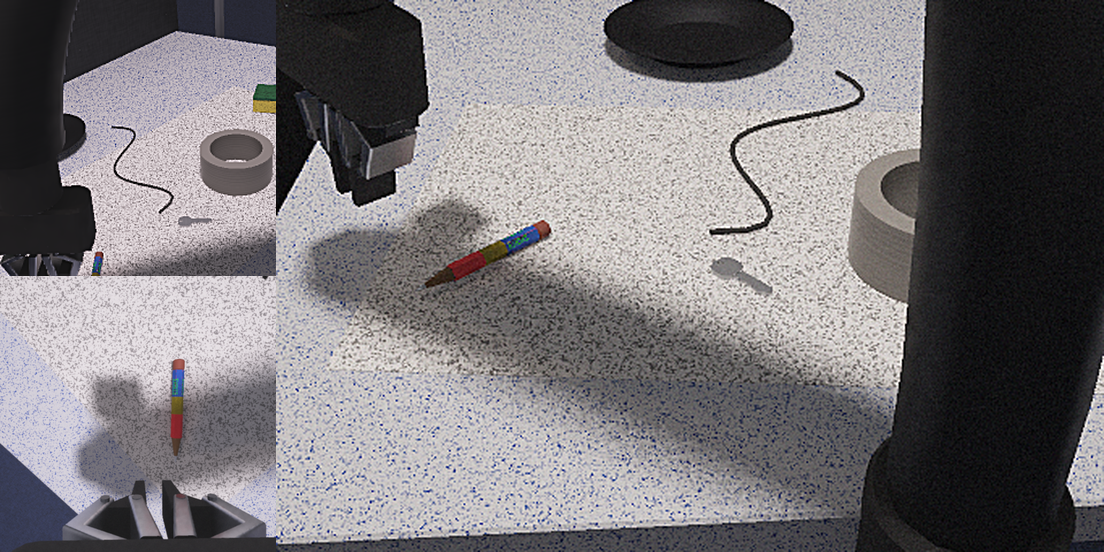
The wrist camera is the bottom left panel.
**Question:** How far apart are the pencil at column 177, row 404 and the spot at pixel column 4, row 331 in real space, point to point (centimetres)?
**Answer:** 18.5 centimetres.

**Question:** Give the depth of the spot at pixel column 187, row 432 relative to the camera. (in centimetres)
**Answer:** 18.0 centimetres.

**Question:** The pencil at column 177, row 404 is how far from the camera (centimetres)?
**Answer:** 16.8 centimetres.

